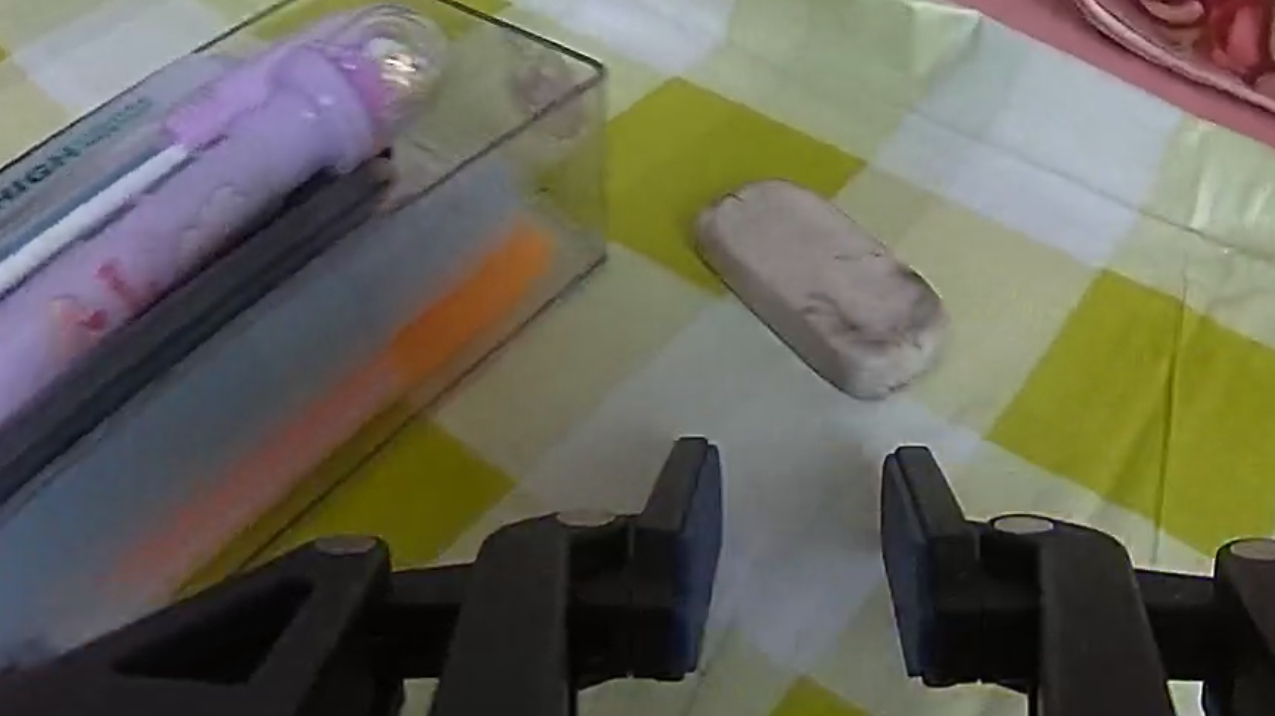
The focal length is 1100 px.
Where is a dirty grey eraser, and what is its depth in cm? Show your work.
Position in the image: (818, 299)
Edges: (773, 334), (868, 232)
Size in the image = √((868 − 773)² + (334 − 232)²) = 139 px
Physical size ≈ 2.7 cm
Distance from the camera = focal length × physical size / size in the image = 1100 × 2.7 / 139 = 21.4 cm
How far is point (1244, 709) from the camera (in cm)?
7.3
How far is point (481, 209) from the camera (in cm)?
17.1
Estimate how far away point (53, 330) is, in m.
0.12
